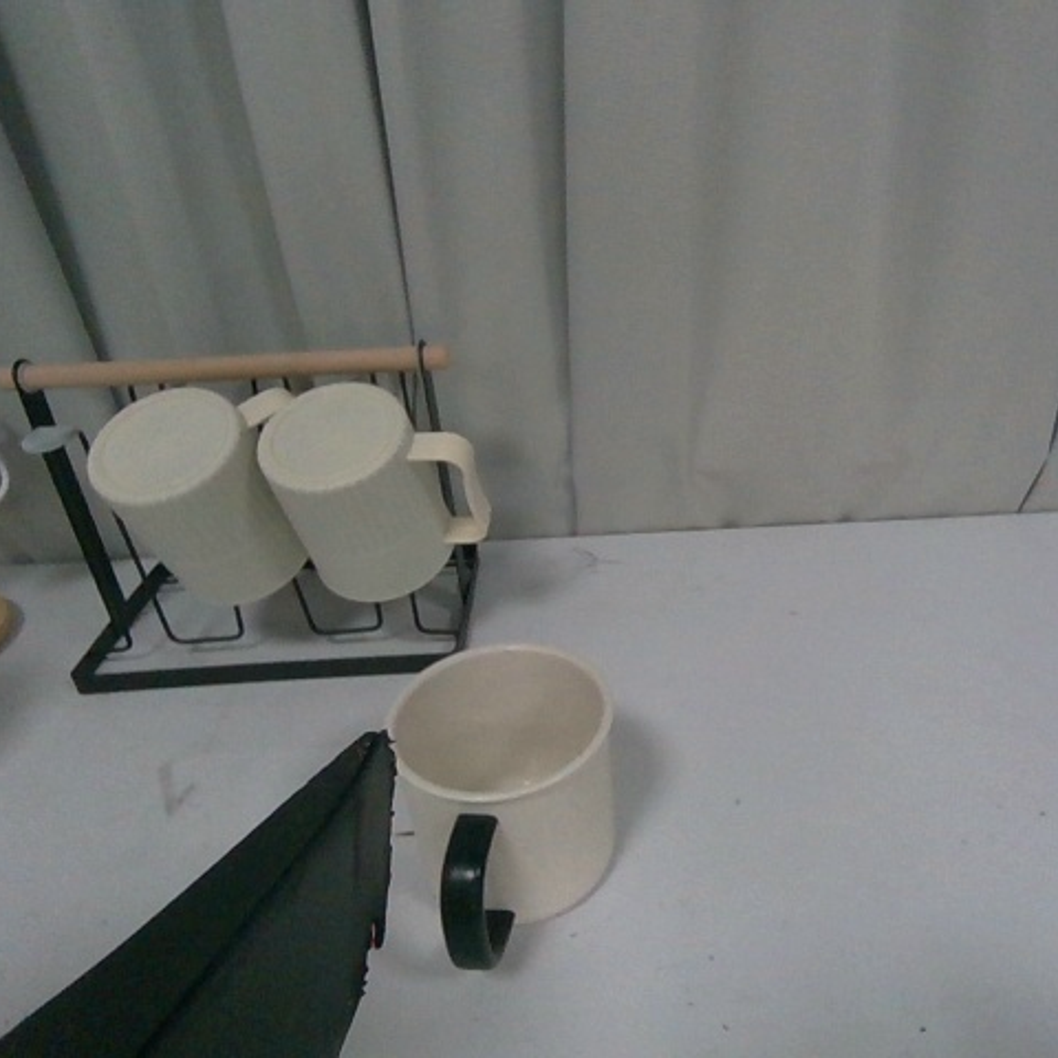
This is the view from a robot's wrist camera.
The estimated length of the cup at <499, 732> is 11.9 cm.
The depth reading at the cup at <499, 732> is 42.7 cm.
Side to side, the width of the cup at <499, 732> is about 8.0 cm.
